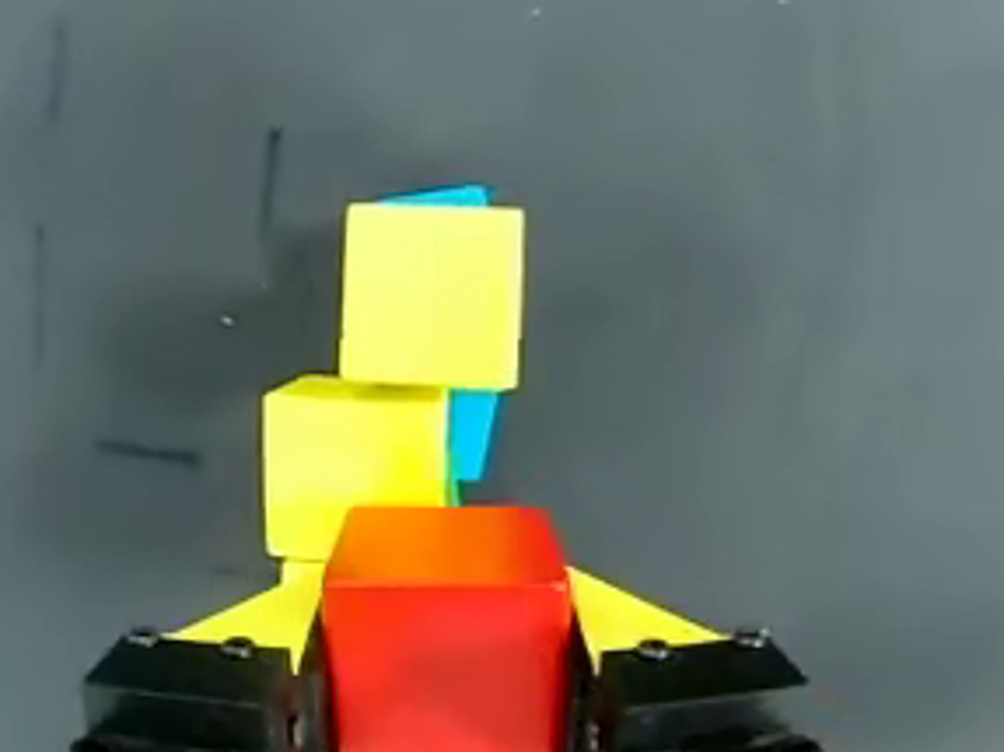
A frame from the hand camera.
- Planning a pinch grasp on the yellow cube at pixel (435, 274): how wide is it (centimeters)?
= 2.9
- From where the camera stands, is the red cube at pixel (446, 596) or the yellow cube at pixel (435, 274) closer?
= red cube
